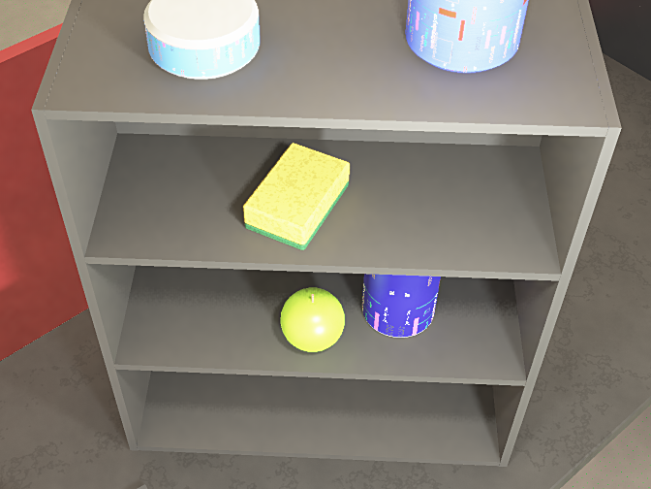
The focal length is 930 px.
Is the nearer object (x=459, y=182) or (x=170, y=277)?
(x=459, y=182)

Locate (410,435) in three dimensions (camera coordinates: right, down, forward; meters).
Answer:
(0.095, 0.214, 1.049)

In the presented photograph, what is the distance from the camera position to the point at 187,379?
109.1 cm

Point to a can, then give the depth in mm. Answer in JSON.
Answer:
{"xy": [201, 36], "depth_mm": 667}

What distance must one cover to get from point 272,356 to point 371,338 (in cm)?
10.1

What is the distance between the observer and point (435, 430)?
1053mm

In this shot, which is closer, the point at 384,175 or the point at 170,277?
the point at 384,175

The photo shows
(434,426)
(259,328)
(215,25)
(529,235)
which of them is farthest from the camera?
(434,426)

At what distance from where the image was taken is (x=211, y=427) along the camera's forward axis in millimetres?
1050

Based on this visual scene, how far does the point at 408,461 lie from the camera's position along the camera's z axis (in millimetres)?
1035

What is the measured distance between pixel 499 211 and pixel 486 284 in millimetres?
171

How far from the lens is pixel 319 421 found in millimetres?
1058

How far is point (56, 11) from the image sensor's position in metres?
2.686

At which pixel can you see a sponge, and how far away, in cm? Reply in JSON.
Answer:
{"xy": [296, 196], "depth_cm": 79.8}

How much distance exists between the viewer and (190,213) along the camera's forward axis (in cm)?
82.2

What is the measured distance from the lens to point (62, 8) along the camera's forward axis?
2696mm

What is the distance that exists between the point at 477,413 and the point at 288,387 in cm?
21.9

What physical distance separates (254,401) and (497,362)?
30.2 centimetres

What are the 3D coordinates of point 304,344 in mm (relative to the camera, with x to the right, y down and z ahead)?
(-20, 96, 894)
